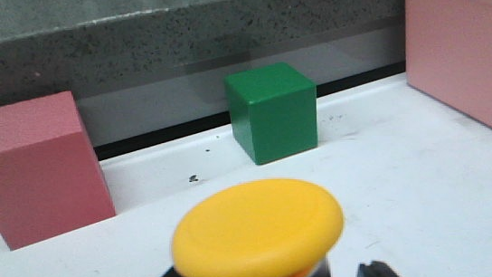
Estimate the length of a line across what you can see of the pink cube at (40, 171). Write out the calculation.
Physical size ≈ 8.1 cm
Endpoints: (18, 103), (61, 233)
Size in pixels = √((61 − 18)² + (233 − 103)²) = 137 px
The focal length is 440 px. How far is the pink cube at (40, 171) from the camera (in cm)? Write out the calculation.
Depth = focal length × physical size / size in pixels = 440 × 8.1 / 137 = 26.0 cm
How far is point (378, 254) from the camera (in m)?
0.232
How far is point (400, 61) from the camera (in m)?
0.401
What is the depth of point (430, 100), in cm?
36.0
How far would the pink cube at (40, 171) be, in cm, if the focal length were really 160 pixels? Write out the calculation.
Depth = focal length × physical size / size in pixels = 160 × 8.1 / 137 = 9.5 cm
